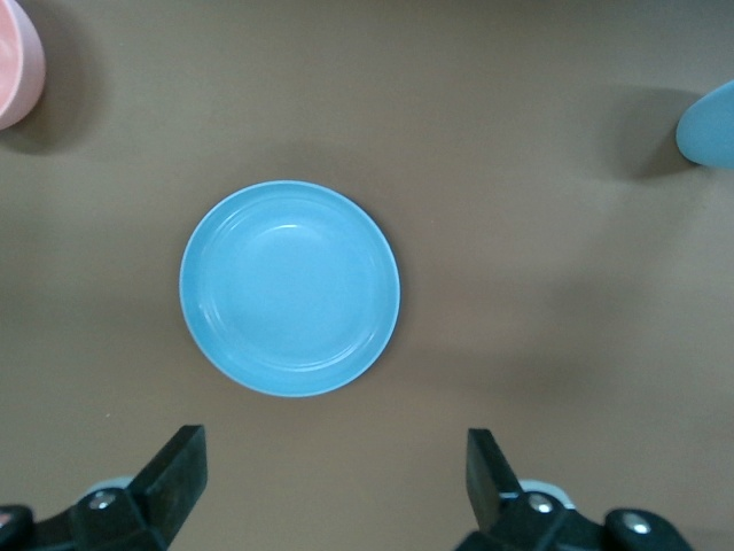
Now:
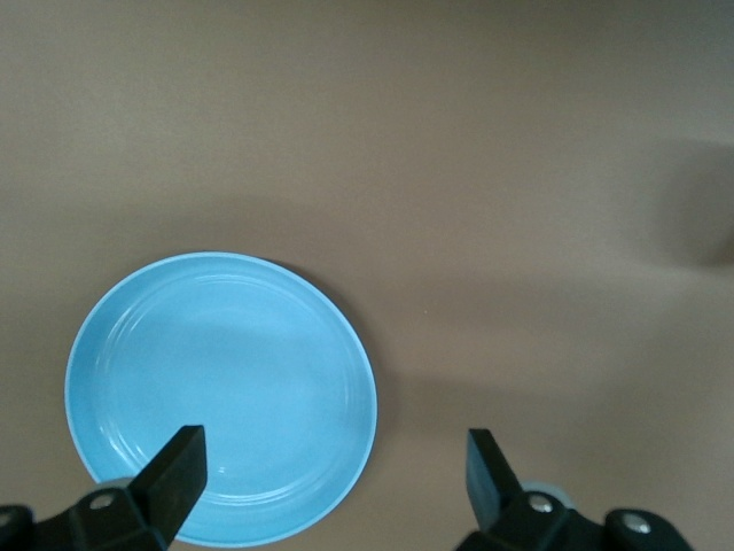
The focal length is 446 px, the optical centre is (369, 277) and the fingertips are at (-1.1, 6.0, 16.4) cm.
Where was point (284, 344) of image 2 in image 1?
[331, 250]
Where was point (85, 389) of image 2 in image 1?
[192, 282]
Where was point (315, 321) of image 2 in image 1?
[353, 232]
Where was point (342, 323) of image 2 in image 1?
[373, 229]
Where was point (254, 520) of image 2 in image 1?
[306, 380]
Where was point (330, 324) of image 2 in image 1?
[364, 232]
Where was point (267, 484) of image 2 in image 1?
[317, 355]
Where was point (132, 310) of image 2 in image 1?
[224, 225]
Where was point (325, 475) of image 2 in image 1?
[361, 347]
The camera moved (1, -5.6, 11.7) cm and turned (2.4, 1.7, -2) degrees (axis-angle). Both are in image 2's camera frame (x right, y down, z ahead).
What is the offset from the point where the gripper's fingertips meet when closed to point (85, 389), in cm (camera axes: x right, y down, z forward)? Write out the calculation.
Same point in image 1: (192, 282)
Lens distortion: small
Without the rotation = (192, 282) rotated by (-2.4, -1.7, 2) degrees = (176, 294)
Parallax in y = 294 − 389 = -95 px
Pixels from centre = 294 − 277 = 17 px
Depth = (focal length × move down − pixels from centre × move ahead) / parallax = (446 × (-5.6) − 17 × 11.7) / (-95) = (-2497.6 − 198.9) / (-95) = -2696.5 / (-95) = 28.4 cm
Right of the camera ≈ -18.4 cm
Down from the camera ≈ 7.3 cm
Offset = (right, down, depth) − fingertips = (-18.4, 7.3, 28.4) − (-1.1, 6.0, 16.4) = (-17.3, 1.3, 12.0) cm
Between the fingers? no
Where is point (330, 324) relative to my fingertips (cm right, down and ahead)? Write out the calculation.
Same point in image 1: (364, 232)
Lens distortion: small
Without the rotation = (364, 232) rotated by (-2.4, -1.7, 2) degrees = (352, 250)
Parallax in y = 250 − 324 = -74 px
Pixels from centre = 250 − 277 = -27 px
Depth = (focal length × move down − pixels from centre × move ahead) / parallax = (446 × (-5.6) − (-27) × 11.7) / (-74) = (-2497.6 − (-315.9)) / (-74) = -2181.7 / (-74) = 29.5 cm
Right of the camera = (x − centre x) × depth / focal length = (330 − 369) × 29.5 / 446 = -2.6 cm
Down from the camera = (y − centre y) × depth / focal length = (324 − 277) × 29.5 / 446 = 3.1 cm
Offset = (right, down, depth) − fingertips = (-2.6, 3.1, 29.5) − (-1.1, 6.0, 16.4) = (-1.5, -2.9, 13.1) cm
Between the fingers? no
